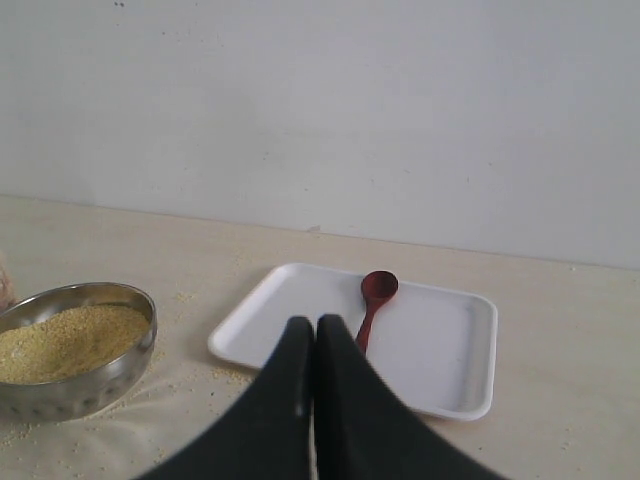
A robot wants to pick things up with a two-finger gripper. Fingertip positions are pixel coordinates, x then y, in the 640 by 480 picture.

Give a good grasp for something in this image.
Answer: [[344, 288], [411, 305]]

